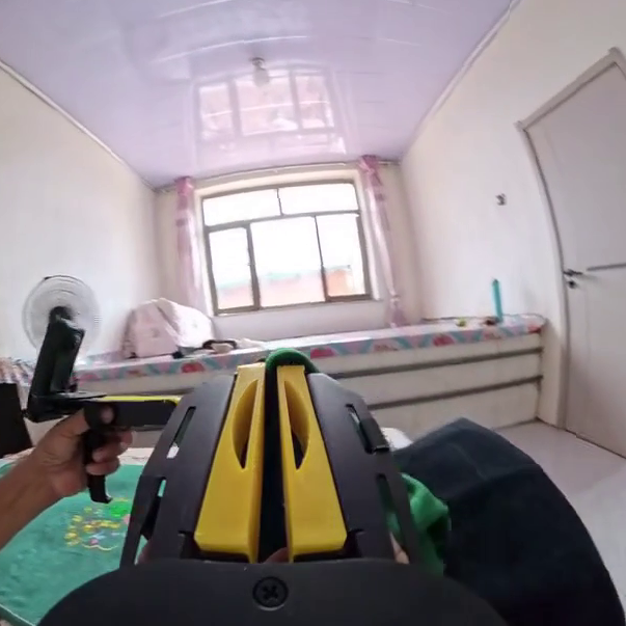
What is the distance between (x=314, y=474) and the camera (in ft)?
0.225

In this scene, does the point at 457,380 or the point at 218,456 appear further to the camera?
the point at 457,380

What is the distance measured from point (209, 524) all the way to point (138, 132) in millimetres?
4085

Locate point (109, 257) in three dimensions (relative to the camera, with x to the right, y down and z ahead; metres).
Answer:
(-2.243, -0.717, 2.805)

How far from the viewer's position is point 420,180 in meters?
3.826

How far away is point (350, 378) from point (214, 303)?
2951 mm

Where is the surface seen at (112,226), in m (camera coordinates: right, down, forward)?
(-2.298, -1.123, 2.921)

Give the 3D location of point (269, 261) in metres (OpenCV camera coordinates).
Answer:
(-0.648, -0.799, 4.428)

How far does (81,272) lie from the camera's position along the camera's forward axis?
230.6cm

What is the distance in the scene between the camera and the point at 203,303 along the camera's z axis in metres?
4.007

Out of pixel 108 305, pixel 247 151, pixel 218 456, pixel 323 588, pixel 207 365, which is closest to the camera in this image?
pixel 323 588

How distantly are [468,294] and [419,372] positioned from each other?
64.30 inches

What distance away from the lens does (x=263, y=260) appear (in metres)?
4.420

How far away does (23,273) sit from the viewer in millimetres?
1581

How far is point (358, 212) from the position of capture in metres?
4.552

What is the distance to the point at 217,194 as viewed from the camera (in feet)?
14.345

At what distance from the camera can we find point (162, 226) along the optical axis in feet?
13.306

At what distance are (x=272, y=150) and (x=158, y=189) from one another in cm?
188.7

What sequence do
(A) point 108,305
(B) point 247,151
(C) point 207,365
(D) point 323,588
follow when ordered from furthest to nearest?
(B) point 247,151
(A) point 108,305
(C) point 207,365
(D) point 323,588

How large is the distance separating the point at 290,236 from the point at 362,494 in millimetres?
4593

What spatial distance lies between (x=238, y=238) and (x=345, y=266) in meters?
1.681

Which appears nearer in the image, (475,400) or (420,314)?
(475,400)

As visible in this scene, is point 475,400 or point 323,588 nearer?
point 323,588
